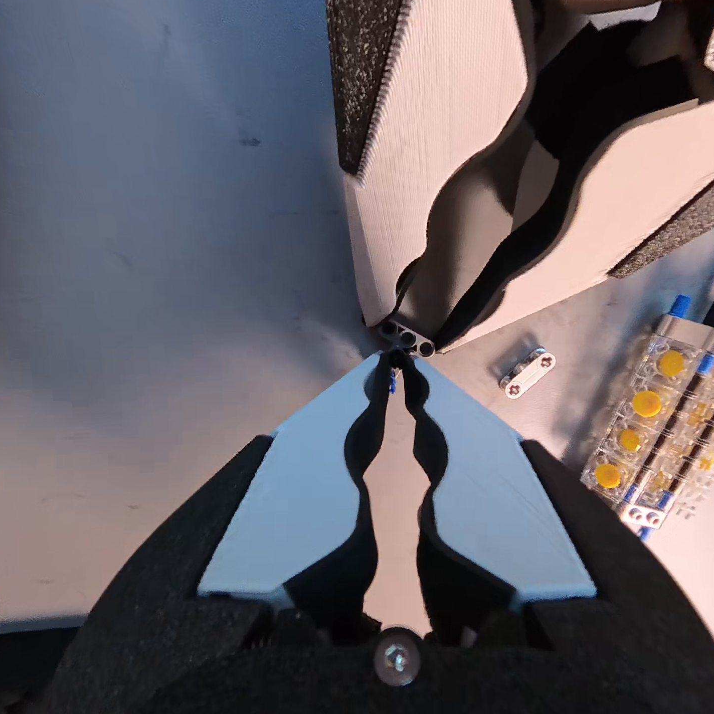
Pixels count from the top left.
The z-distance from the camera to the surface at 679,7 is 0.076 meters.
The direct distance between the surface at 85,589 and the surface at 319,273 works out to 0.188 meters.
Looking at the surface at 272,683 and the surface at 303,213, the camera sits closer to the surface at 272,683.
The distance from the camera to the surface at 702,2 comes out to 0.065 meters.
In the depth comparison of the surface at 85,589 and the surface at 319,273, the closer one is the surface at 319,273.
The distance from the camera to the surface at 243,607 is 0.060 meters.
